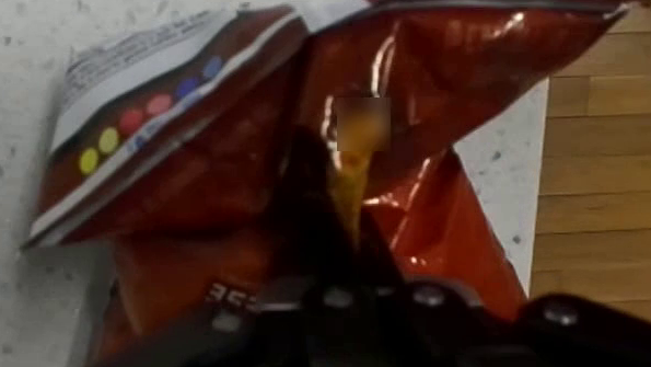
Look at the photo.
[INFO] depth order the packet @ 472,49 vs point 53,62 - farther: point 53,62
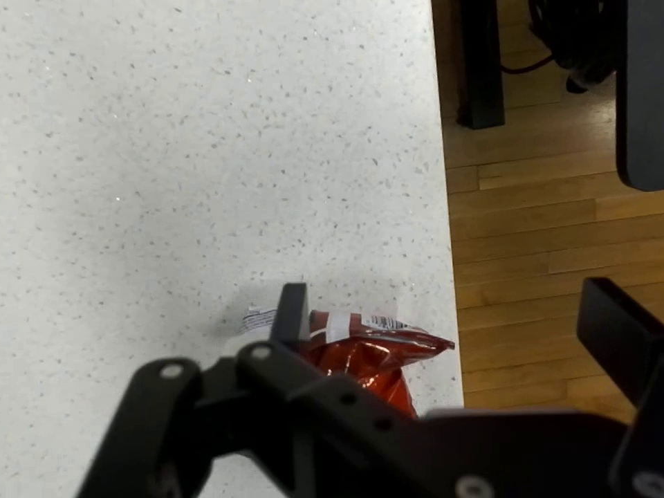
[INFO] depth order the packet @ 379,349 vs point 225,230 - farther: point 225,230
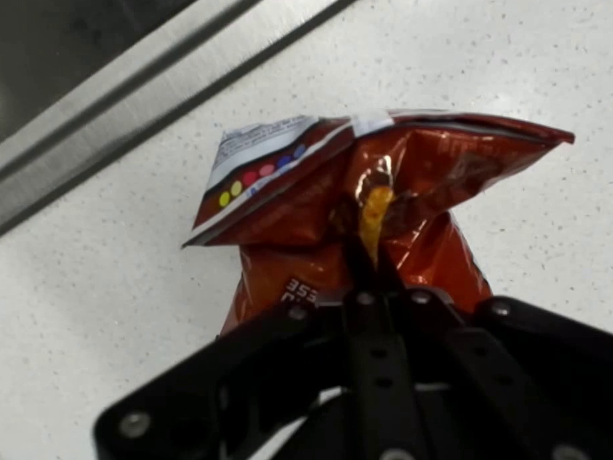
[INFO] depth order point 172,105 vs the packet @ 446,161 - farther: point 172,105
